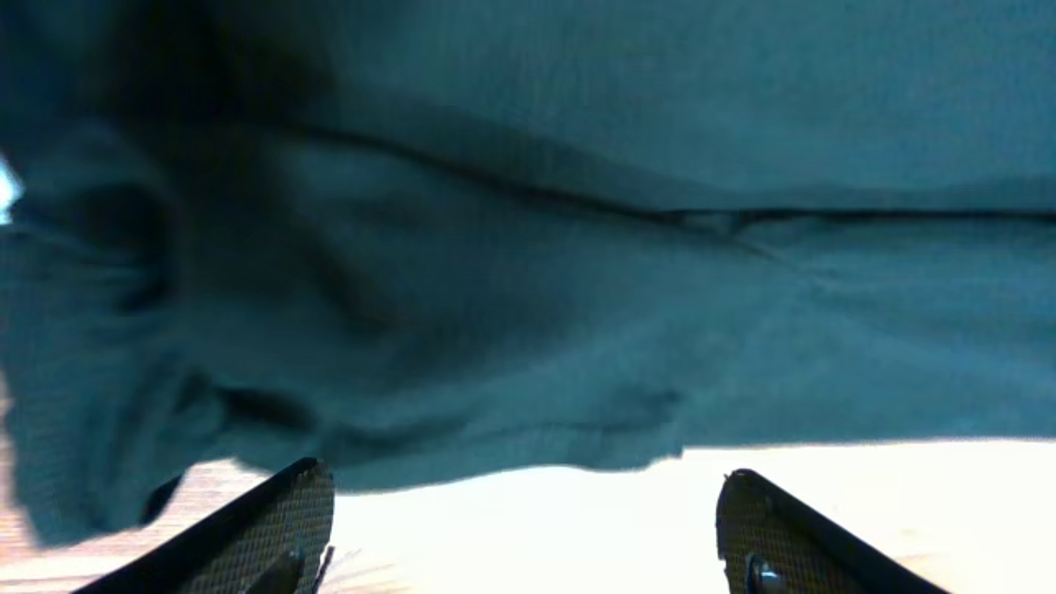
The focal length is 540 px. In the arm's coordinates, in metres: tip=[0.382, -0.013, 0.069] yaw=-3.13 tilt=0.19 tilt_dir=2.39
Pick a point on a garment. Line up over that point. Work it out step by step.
Garment: at (431, 241)
Going straight down, the gripper lands at: (492, 269)
Gap right in the image ≈ -0.017 m
Gap up in the image ≈ 0.009 m
Image right, in the arm's axes = (cos(yaw), sin(yaw)) = (cos(-3.13), sin(-3.13)) = (-1.000, -0.012)
Image up, in the arm's axes = (-sin(yaw), cos(yaw)) = (0.012, -1.000)
Move = gap right × image right + gap up × image up = -0.017 × (-1.000, -0.012) + 0.009 × (0.012, -1.000) = (0.017, -0.009) m
New position = tip + move = (0.382, -0.013) + (0.017, -0.009) = (0.399, -0.022) m
Distance to move = √(0.017² + (-0.009)²) = 0.019 m
Lined up before the move (within 0.02 m)? 0.019 < 0.02, so yes
